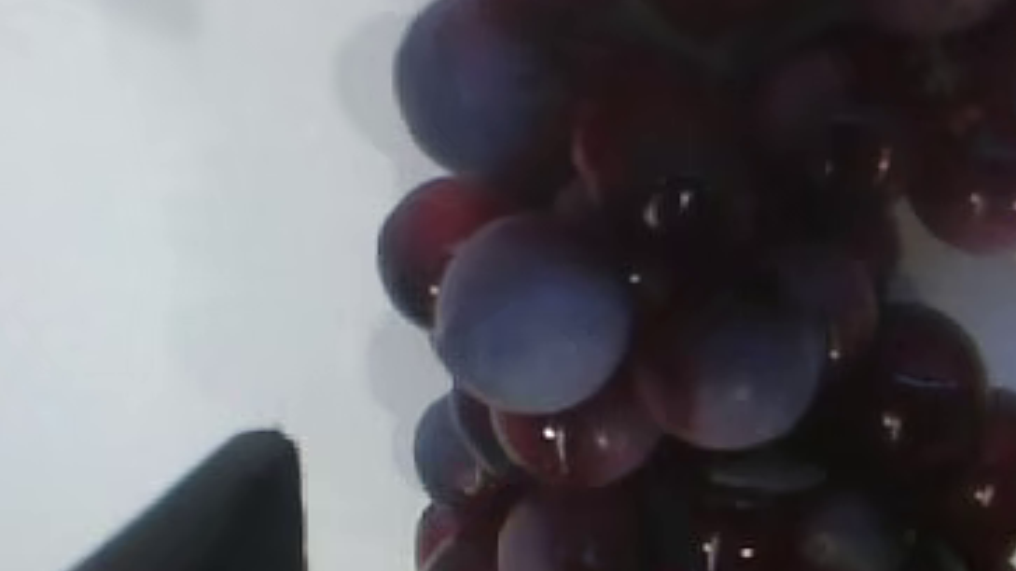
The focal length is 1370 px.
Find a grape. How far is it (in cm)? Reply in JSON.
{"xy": [535, 314], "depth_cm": 11.9}
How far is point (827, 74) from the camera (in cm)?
13.3
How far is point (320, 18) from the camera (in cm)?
16.9
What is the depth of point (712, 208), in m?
0.126
